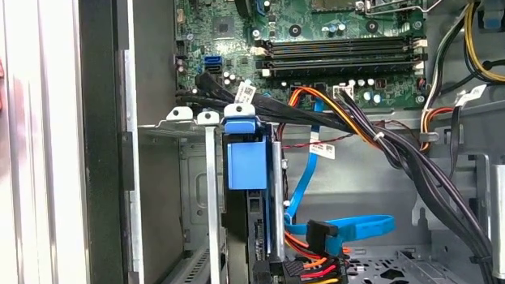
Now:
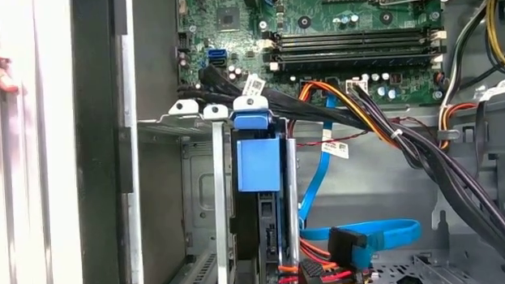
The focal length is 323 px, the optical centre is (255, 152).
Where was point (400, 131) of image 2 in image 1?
[382, 134]
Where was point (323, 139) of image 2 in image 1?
[311, 141]
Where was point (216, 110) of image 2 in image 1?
[208, 116]
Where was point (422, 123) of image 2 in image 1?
[406, 126]
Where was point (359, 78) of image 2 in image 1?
[346, 83]
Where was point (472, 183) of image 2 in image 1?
[446, 182]
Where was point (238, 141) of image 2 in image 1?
[229, 144]
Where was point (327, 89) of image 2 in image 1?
[315, 94]
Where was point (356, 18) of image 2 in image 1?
[343, 27]
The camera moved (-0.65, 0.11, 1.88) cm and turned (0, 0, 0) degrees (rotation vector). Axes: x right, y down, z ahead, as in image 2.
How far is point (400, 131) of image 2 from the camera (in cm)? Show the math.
Match in image 1: (382, 134)
Lens distortion: small
Corrected for the turn = (382, 134) rotated by (0, 0, 0) degrees = (382, 134)
Disparity in x = 382 - 400 = -18 px
Pixels from centre = 382 - 255 = 127 px
Depth = (focal length × move right - pixels from centre × move ahead) / disparity = (323 × (-0.65) - 127 × 1.88) / (-18) = (-209.95 - 238.76) / (-18) = -448.71 / (-18) = 24.9 cm
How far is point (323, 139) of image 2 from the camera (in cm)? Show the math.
Match in image 1: (311, 141)
Lens distortion: small
Corrected for the turn = (311, 141) rotated by (0, 0, 0) degrees = (311, 141)
Disparity in x = 311 - 323 = -12 px
Pixels from centre = 311 - 255 = 56 px
Depth = (focal length × move right - pixels from centre × move ahead) / disparity = (323 × (-0.65) - 56 × 1.88) / (-12) = (-209.95 - 105.28) / (-12) = -315.23 / (-12) = 26.3 cm
